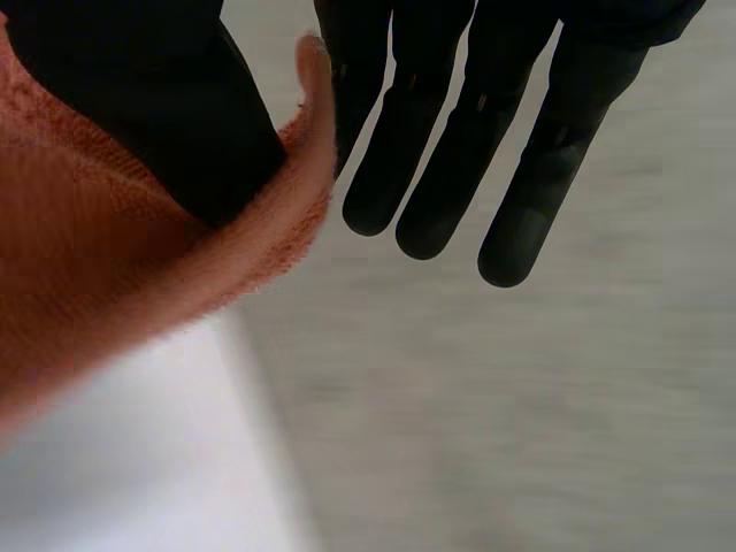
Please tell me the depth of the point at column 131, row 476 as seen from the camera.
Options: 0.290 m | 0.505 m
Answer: 0.290 m
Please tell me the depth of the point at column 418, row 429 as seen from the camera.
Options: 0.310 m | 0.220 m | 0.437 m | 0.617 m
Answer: 0.437 m
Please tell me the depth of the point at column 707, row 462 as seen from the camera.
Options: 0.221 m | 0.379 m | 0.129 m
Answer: 0.379 m
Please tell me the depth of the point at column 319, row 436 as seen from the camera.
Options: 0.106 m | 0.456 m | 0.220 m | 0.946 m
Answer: 0.456 m
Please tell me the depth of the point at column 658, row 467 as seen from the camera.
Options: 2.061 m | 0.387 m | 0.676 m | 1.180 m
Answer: 0.387 m
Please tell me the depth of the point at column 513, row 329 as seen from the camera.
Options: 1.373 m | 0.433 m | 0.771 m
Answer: 0.433 m
